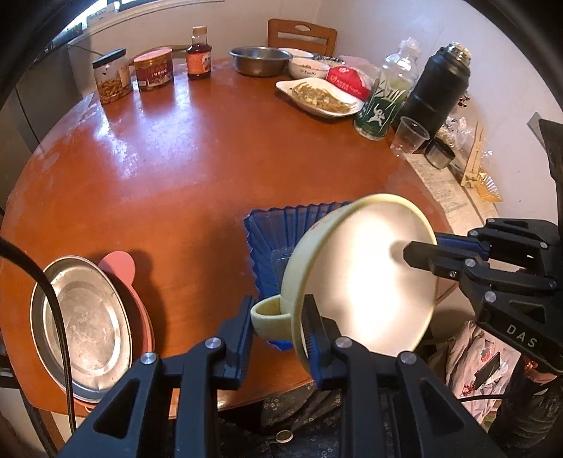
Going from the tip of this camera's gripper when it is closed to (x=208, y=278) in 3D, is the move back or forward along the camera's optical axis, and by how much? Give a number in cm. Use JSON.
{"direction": "forward", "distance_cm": 7.4}

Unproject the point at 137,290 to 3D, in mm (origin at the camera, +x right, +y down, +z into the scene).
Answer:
(-146, 46, 184)

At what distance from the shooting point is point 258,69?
1.304 ft

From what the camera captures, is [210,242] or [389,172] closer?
[210,242]

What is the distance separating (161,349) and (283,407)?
20.2 cm

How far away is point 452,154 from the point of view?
13.41 inches

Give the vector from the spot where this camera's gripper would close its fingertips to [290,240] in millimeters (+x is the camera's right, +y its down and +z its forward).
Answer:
(9, -39, 41)

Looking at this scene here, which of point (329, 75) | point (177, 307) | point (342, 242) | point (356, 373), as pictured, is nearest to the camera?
point (356, 373)

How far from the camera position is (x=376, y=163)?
331mm

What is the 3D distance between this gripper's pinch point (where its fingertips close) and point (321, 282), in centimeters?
2.9

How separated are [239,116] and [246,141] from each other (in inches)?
3.13

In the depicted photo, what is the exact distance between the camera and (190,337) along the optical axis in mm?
177

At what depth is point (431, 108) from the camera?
293 millimetres

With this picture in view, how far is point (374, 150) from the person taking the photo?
34.9 cm

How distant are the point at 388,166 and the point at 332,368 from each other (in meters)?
0.374

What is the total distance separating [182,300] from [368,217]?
0.177 meters

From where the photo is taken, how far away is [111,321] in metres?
0.144

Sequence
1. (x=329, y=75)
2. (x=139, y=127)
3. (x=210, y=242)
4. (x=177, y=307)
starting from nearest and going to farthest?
(x=177, y=307)
(x=210, y=242)
(x=139, y=127)
(x=329, y=75)

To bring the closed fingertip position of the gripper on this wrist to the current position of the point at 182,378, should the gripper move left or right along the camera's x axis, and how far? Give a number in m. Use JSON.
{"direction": "left", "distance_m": 0.032}

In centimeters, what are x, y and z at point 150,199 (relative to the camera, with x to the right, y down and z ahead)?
(-16.0, -5.7, 23.1)

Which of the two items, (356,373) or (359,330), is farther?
(359,330)

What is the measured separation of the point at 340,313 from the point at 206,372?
102 mm

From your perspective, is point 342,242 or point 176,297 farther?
point 176,297

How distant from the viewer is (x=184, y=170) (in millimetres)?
257

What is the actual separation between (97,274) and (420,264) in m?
0.252

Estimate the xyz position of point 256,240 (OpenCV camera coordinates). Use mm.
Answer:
(-18, -5, 172)

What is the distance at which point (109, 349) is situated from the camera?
0.448ft
